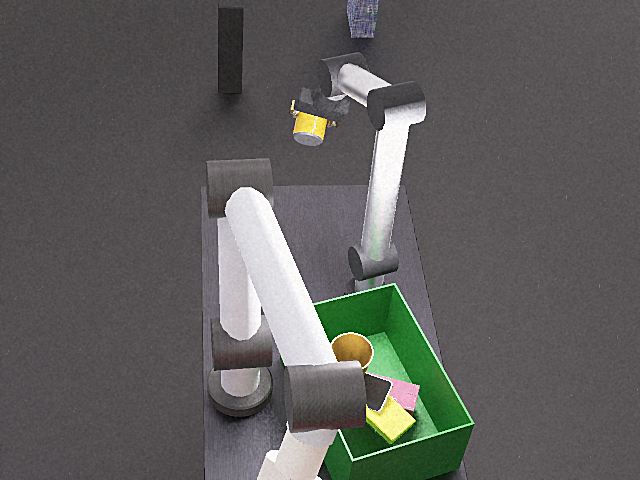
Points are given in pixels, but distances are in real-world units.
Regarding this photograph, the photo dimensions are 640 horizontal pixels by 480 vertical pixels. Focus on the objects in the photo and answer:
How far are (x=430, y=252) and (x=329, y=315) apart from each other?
4.246ft

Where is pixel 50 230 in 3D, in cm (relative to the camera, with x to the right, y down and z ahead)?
(-90.5, -3.2, 334.0)

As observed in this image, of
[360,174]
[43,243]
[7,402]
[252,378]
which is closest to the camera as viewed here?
[252,378]

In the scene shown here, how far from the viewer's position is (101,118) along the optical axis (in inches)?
147.60

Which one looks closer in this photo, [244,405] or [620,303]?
[244,405]

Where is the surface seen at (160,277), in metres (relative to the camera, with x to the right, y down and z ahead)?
(-0.519, 0.122, 3.236)

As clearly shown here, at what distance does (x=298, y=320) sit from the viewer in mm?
1641

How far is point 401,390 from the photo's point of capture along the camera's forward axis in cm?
208.5

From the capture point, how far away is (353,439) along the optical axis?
209.1cm

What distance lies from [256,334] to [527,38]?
2.760 metres

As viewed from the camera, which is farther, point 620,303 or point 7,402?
point 620,303

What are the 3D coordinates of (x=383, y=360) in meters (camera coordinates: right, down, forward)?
(0.143, 0.271, 2.238)

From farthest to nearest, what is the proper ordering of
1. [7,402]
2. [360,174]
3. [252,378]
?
[360,174], [7,402], [252,378]

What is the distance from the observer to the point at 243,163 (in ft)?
6.020

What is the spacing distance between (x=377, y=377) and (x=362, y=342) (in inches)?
3.20

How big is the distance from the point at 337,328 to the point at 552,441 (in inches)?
40.71

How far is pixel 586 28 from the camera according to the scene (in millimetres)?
4407

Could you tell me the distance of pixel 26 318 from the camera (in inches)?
121.32

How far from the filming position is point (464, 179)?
366.9 centimetres

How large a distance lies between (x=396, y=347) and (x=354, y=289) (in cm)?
18.0

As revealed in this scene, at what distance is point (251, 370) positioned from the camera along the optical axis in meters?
2.048

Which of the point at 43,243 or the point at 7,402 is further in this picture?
the point at 43,243

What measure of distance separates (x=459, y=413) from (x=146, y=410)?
1.200 m
